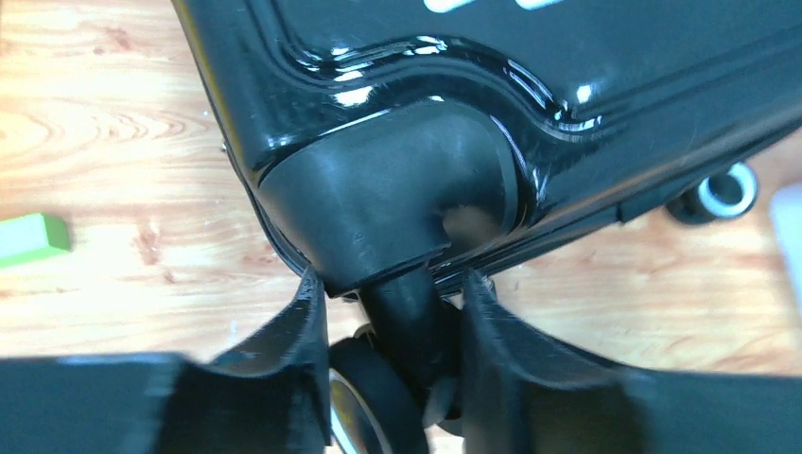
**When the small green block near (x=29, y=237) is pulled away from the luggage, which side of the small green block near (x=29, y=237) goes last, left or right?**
Right

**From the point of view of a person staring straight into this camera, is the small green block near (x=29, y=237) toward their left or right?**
Right

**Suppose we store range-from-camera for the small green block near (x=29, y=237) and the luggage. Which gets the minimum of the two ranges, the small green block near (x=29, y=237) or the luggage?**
The luggage

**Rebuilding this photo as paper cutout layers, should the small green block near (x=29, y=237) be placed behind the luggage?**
Yes

